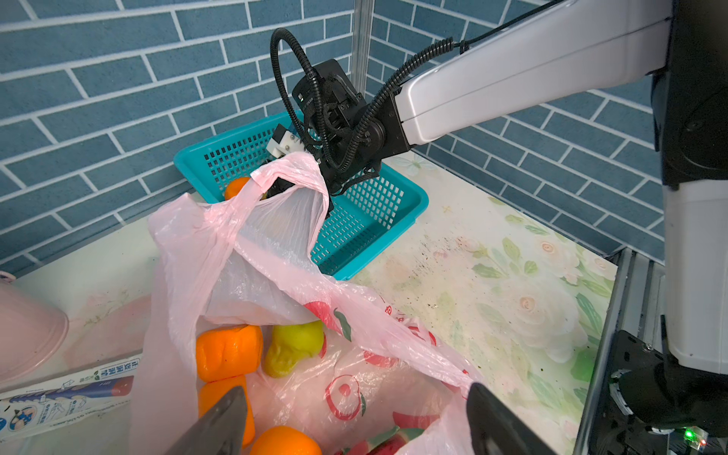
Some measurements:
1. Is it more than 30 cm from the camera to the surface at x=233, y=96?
Yes.
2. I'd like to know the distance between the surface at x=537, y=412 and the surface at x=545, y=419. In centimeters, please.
That's roughly 1.1 cm.
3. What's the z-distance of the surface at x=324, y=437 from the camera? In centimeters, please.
Approximately 29.7 cm.
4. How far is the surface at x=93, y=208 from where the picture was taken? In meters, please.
I'd estimate 0.440 m.
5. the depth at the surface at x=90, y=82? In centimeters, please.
I'd say 35.9 cm.
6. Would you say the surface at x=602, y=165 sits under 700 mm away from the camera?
Yes.
